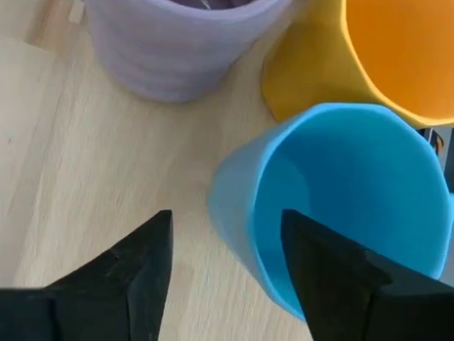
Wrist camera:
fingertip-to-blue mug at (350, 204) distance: 89 mm
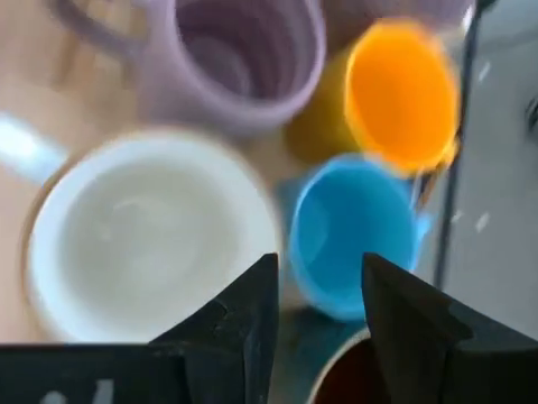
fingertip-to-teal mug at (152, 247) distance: 182 mm
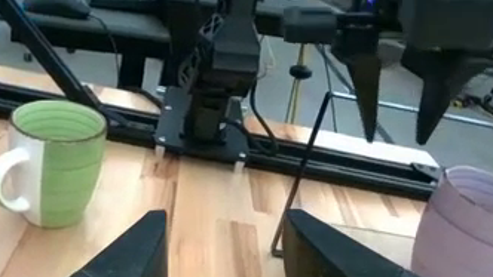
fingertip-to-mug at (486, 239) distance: 362 mm
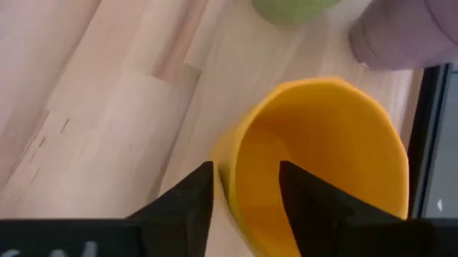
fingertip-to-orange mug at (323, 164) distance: 69 mm
